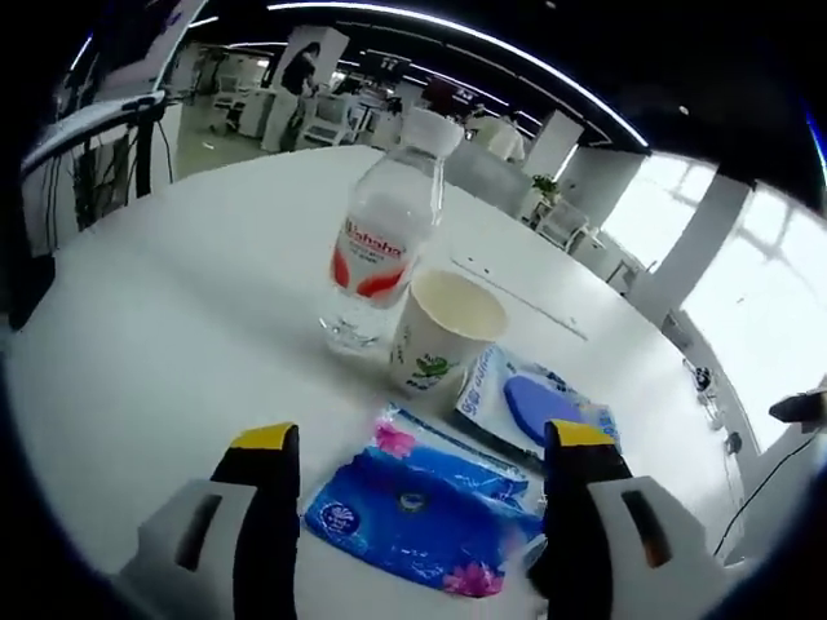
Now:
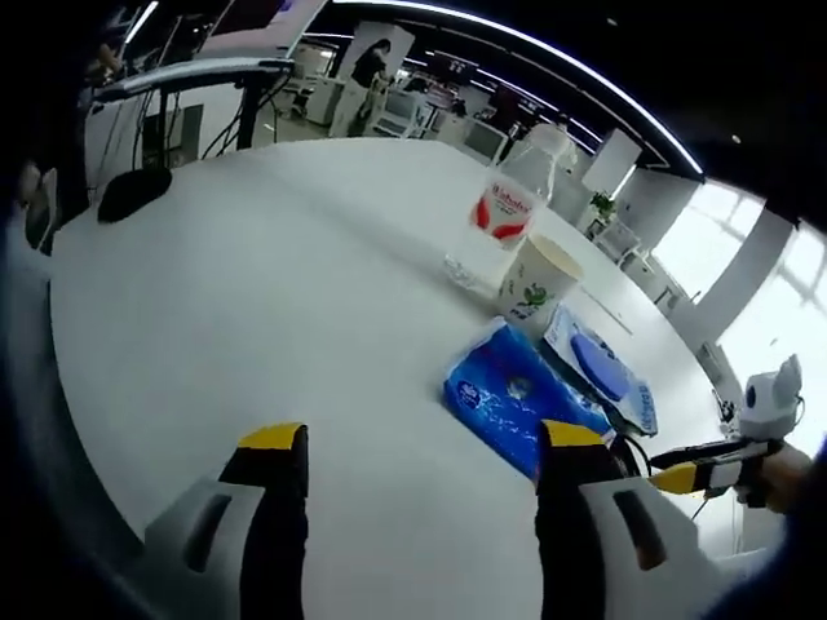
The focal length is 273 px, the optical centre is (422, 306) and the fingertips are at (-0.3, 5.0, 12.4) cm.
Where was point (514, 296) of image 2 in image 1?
[407, 366]
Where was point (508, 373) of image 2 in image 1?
[392, 487]
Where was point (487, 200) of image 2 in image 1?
[343, 246]
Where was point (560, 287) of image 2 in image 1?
[464, 352]
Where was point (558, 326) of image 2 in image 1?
[483, 377]
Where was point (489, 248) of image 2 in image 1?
[362, 307]
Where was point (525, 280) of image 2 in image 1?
[414, 350]
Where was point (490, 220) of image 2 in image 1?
[349, 274]
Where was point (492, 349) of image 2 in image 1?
[370, 458]
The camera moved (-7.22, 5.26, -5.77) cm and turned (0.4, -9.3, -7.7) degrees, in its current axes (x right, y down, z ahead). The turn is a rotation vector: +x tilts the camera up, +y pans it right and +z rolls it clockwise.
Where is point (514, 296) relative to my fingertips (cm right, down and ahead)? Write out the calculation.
Match in image 1: (407, 366)
Lens distortion: small
With the camera's turn undone = (407, 366) rotated by (-0.4, 9.3, 7.7) degrees = (443, 369)
Parallax in y = 369 − 296 = 73 px
Pixels from centre = 369 − 306 = 63 px
Depth = (focal length × move down − pixels from centre × move ahead) / parallax = (273 × 5.26 − 63 × (-5.77)) / 73 = (1435.98 − (-363.51)) / 73 = 1799.49 / 73 = 24.7 cm
Right of the camera ≈ 8.7 cm
Down from the camera ≈ -0.9 cm
Offset = (right, down, depth) − fingertips = (8.7, -0.9, 24.7) − (-0.3, 5.0, 12.4) = (9.0, -5.9, 12.3) cm
Between the fingers? no
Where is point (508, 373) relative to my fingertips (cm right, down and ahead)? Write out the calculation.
Match in image 1: (392, 487)
Lens distortion: too large to triangulate
Estimated depth ≈ 18.8 cm
Right of the camera ≈ 6.3 cm
Down from the camera ≈ 5.0 cm
Offset = (right, down, depth) − fingertips = (6.3, 5.0, 18.8) − (-0.3, 5.0, 12.4) = (6.6, 0.0, 6.4) cm
Between the fingers? no
